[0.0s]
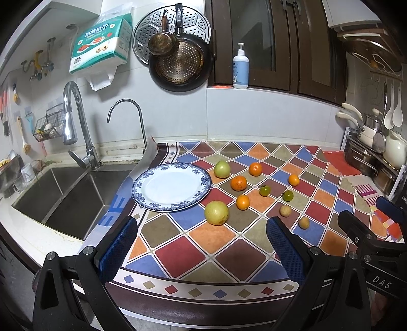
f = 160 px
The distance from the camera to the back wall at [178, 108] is 0.55m.
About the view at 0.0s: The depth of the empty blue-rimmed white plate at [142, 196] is 0.38m.
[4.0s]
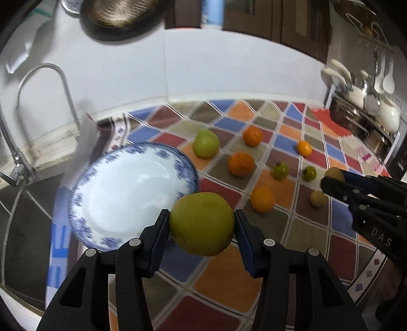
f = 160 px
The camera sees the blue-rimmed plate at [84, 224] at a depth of 0.17m.
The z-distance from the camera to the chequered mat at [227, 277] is 0.14m.
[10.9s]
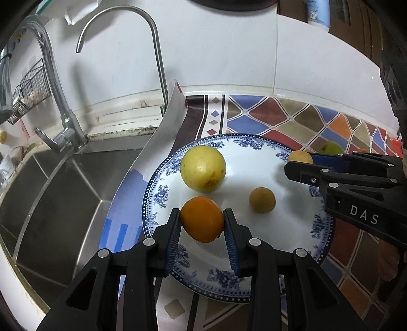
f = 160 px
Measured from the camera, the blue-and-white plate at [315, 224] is 0.12m away.
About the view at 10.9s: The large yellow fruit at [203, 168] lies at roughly 0.15m from the camera.
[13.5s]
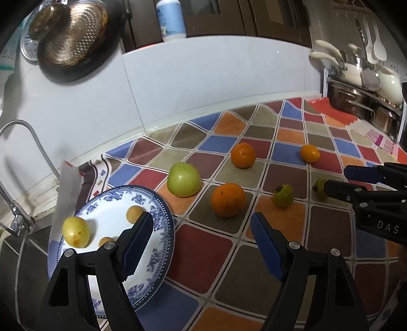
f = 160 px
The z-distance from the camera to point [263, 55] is 0.33m.
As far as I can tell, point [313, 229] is 0.14m from the camera.
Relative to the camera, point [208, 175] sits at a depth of 0.26m.
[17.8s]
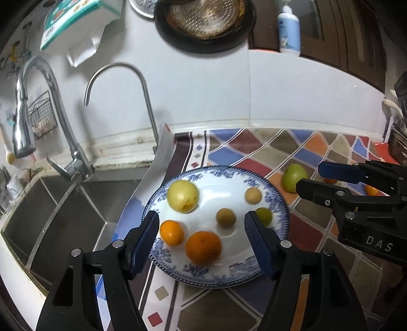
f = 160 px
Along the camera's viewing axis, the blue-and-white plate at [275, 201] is 0.22m out.
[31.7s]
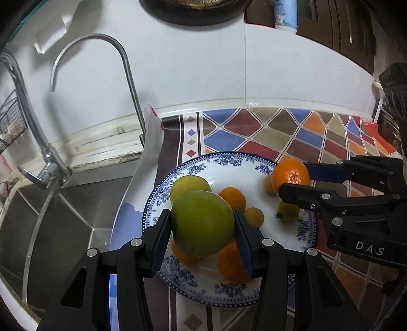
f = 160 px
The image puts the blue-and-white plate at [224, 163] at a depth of 0.24m.
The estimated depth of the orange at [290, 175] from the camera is 0.13m.
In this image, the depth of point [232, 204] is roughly 0.17m.
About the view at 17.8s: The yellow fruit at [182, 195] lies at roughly 0.21m from the camera.
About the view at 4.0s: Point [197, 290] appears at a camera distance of 0.13m.
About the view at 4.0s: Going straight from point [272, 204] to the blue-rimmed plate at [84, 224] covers 0.26m.
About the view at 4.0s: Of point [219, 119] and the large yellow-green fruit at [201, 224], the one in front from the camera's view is the large yellow-green fruit at [201, 224].
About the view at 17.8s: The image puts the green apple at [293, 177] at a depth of 0.22m.
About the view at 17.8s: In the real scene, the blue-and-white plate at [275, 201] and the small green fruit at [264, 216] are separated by 0.05m, point to point.
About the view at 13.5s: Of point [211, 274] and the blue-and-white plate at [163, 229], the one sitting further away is the blue-and-white plate at [163, 229].
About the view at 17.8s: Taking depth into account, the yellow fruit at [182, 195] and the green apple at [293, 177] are 0.18m apart.
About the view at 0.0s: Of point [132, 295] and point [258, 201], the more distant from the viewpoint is point [258, 201].
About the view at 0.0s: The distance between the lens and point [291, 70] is 0.49m.
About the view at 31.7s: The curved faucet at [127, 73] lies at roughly 0.18m from the camera.
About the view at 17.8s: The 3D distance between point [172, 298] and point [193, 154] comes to 0.31m.
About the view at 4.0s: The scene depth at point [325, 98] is 0.52m.
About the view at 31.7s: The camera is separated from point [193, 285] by 0.12m.
